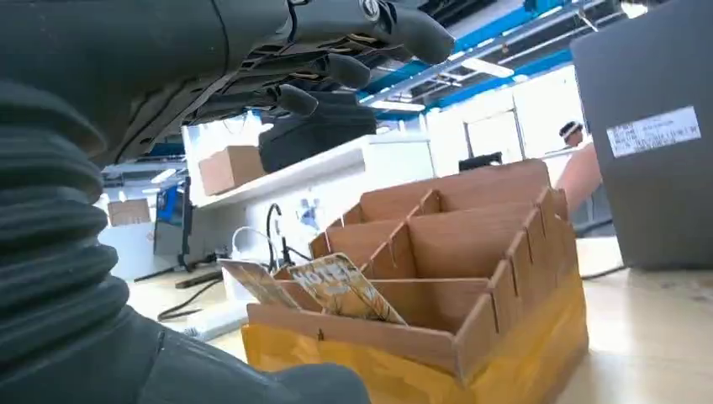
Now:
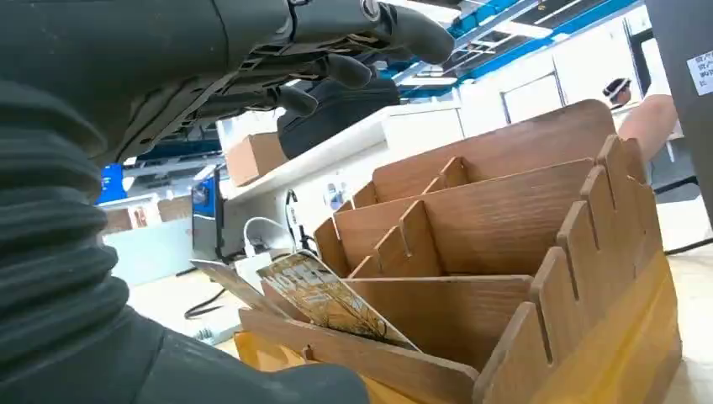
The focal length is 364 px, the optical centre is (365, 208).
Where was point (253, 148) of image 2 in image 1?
[231, 159]
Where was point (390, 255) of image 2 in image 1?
[381, 264]
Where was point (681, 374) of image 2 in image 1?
[586, 361]
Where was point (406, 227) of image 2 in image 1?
[393, 243]
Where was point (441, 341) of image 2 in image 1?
[423, 326]
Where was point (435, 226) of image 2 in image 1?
[416, 244]
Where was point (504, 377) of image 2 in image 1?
[469, 338]
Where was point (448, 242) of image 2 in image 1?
[425, 257]
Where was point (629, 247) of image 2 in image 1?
[553, 265]
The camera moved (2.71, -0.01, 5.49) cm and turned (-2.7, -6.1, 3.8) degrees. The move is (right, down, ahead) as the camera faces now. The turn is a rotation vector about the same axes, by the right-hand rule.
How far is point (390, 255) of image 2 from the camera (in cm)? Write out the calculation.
Match in image 1: (381, 264)
Lens distortion: small
Without the rotation = (381, 264) rotated by (2.7, 6.1, -3.8) degrees = (423, 245)
Shift in x = 423 − 390 = 33 px
Pixels from centre = 423 − 365 = 58 px
Depth = (focal length × move right − pixels from centre × move ahead) / shift = (364 × 2.71 − 58 × 5.49) / 33 = (986.44 − 318.42) / 33 = 668.02 / 33 = 20.2 cm
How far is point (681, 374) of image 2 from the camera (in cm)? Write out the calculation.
Match in image 1: (586, 361)
Lens distortion: small
Without the rotation = (586, 361) rotated by (2.7, 6.1, -3.8) degrees = (648, 335)
Shift in y = 335 − 374 = -39 px
Pixels from centre = 335 − 208 = 127 px
Depth = (focal length × move down − pixels from centre × move ahead) / shift = (364 × (-0.01) − 127 × 5.49) / (-39) = (-3.64 − 697.23) / (-39) = -700.87 / (-39) = 18.0 cm
